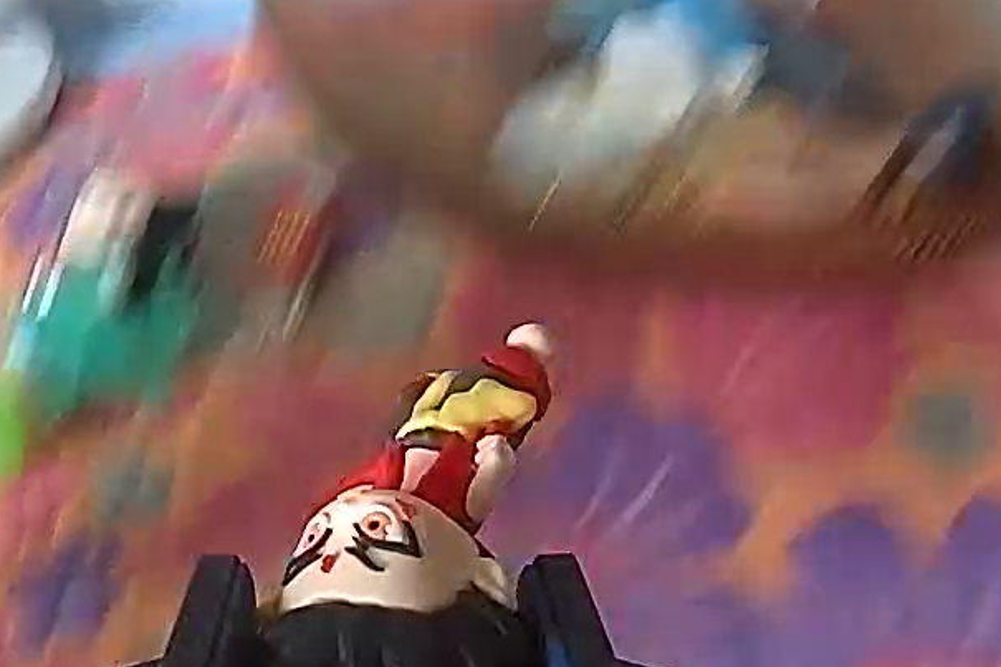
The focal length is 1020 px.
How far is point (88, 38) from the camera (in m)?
0.47
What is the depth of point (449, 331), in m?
0.28
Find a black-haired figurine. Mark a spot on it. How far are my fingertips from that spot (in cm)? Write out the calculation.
Where the fingertips would meet: at (382, 605), depth ≈ 12.9 cm
Black-haired figurine: at (394, 664), depth ≈ 9.8 cm
Ahead = object depth - fingertip depth = 9.8 - 12.9 = -3.1 cm
Right of the fingertips ≈ 0.1 cm
Down from the fingertips ≈ -0.3 cm
Distance = √(ahead² + right² + down²) = √((-3.1)² + 0.1² + (-0.3)²) = 3.1 cm
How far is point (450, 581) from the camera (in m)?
0.11
